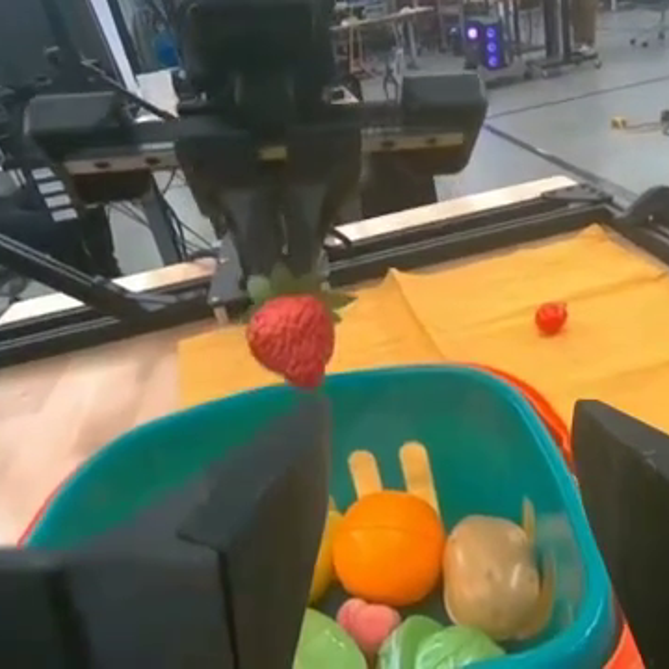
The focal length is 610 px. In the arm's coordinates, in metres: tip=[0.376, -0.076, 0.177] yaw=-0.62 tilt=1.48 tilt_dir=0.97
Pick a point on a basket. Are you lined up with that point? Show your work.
Basket: pixel (446, 407)
Spot straight below the gripper: below the picture
Offset right in the picture ≈ -0.007 m
Offset up in the picture ≈ 0.157 m
Picture right, in the arm's axes = (cos(yaw), sin(yaw)) = (cos(-0.62), sin(-0.62)) = (0.814, -0.581)
Picture up, in the arm's axes = (-sin(yaw), cos(yaw)) = (0.581, 0.814)
Move = offset right × picture right + offset up × picture up = -0.007 × (0.814, -0.581) + 0.157 × (0.581, 0.814) = (0.086, 0.132) m
Goal = tip + move = (0.376, -0.076) + (0.086, 0.132) = (0.462, 0.056) m
Distance to move = √(0.086² + 0.132²) = 0.158 m
Lined up (within 0.02 m)? 0.158 ≥ 0.02, so no
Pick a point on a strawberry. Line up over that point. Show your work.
Strawberry: pixel (294, 316)
Spot straight below the gripper: below the picture
Offset right in the picture ≈ -0.052 m
Offset up in the picture ≈ 0.105 m
Picture right, in the arm's axes = (cos(yaw), sin(yaw)) = (cos(-0.62), sin(-0.62)) = (0.814, -0.581)
Picture up, in the arm's axes = (-sin(yaw), cos(yaw)) = (0.581, 0.814)
Move = offset right × picture right + offset up × picture up = -0.052 × (0.814, -0.581) + 0.105 × (0.581, 0.814) = (0.019, 0.116) m
Goal = tip + move = (0.376, -0.076) + (0.019, 0.116) = (0.395, 0.040) m
Distance to move = √(0.019² + 0.116²) = 0.118 m
Lined up before moving (within 0.02 m)? 0.118 ≥ 0.02, so no
